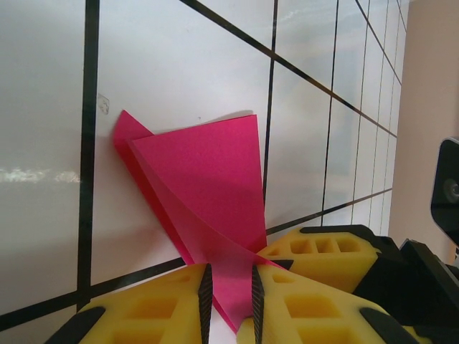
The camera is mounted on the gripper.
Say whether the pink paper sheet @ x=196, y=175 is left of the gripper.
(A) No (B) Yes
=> (B)
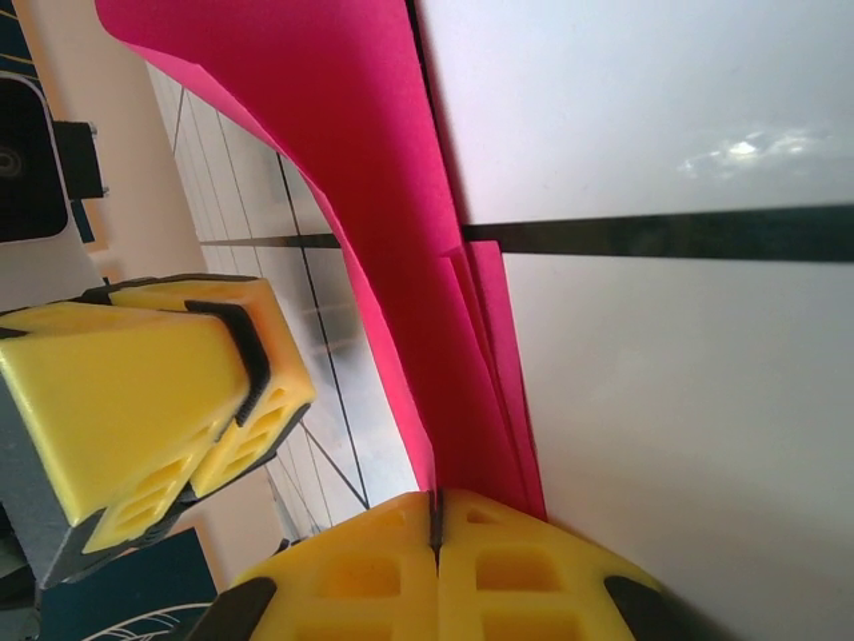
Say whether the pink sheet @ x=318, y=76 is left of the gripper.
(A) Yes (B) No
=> (A)
